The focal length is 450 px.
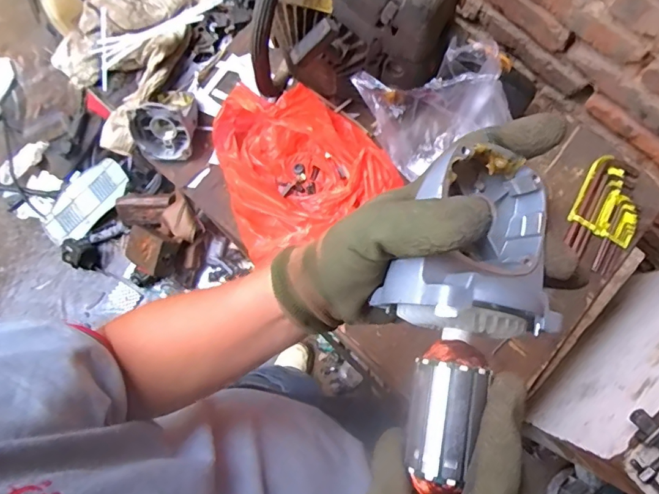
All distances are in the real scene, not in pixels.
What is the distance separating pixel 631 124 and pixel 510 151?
705mm

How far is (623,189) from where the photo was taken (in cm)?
63.5

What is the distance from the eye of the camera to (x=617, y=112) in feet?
2.575

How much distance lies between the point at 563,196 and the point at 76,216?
152.5cm

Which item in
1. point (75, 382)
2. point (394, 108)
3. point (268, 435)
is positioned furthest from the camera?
point (394, 108)

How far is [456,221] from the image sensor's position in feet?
0.630

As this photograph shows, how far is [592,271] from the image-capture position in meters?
0.612

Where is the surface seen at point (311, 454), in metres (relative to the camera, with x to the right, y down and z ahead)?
(-0.016, 0.199, 0.435)

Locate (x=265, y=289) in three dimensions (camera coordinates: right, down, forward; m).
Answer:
(-0.043, 0.029, 0.310)

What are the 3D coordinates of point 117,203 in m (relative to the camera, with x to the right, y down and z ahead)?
(-0.683, -0.141, 1.493)

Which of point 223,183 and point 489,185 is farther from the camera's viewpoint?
point 223,183

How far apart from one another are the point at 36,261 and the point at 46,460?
1.580 metres

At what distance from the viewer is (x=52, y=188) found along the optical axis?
163.4 centimetres

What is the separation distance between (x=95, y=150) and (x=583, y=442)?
62.97 inches

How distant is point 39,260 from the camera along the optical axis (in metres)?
1.589

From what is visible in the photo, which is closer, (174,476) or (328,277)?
(328,277)

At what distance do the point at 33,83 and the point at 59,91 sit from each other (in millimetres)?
107

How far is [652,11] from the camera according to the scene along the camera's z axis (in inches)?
24.27

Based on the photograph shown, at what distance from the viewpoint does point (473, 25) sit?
0.894 meters

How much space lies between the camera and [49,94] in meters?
1.676

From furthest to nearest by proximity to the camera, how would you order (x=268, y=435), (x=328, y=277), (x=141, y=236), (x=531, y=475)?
(x=141, y=236) > (x=531, y=475) > (x=268, y=435) > (x=328, y=277)

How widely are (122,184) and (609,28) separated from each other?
4.682ft

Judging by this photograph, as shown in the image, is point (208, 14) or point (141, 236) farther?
point (141, 236)
